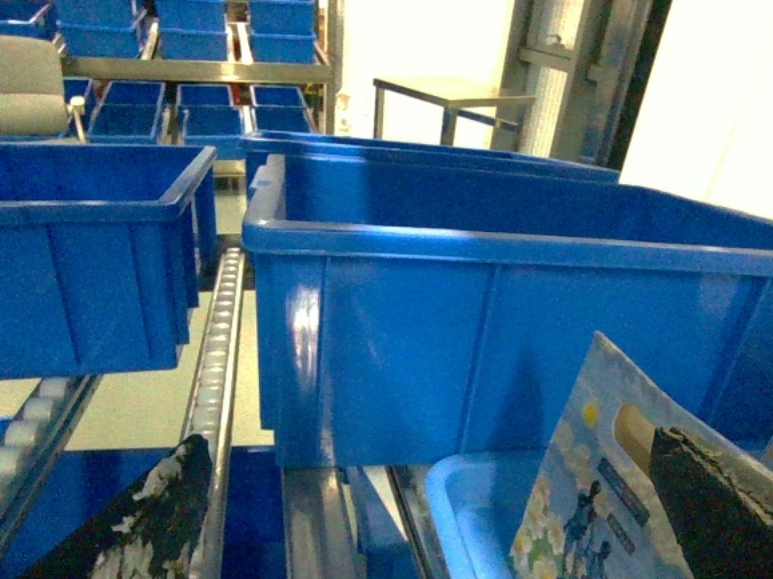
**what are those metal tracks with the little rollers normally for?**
they let bins slide along the rack easily.

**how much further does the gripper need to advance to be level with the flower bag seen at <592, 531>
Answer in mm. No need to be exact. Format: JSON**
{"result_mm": 86}

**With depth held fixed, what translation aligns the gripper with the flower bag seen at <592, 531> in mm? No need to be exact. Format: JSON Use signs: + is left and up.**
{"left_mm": -82, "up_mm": -134}

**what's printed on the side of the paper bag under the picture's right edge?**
it has pale flowers, a yellow dot and a couple of dark little figures on it.

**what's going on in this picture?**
it's a close view of blue plastic bins on a roller rack, with a printed bag in a lighter blue container at the lower right and dark gripper fingers at the bottom.

